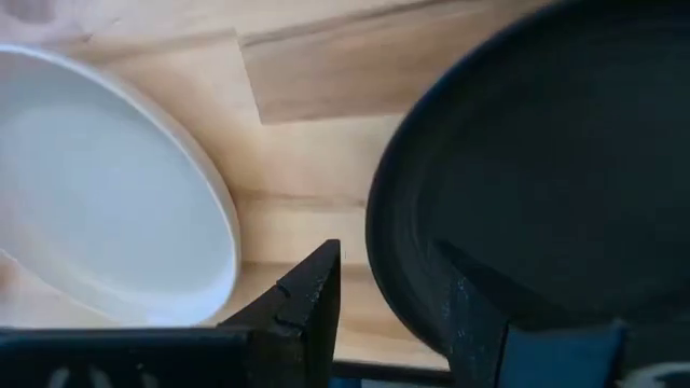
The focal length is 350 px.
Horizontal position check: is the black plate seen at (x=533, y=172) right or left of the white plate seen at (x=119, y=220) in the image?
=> Right
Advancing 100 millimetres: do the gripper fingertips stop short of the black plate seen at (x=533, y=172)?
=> No
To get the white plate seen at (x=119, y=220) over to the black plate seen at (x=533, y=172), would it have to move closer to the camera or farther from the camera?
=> Closer
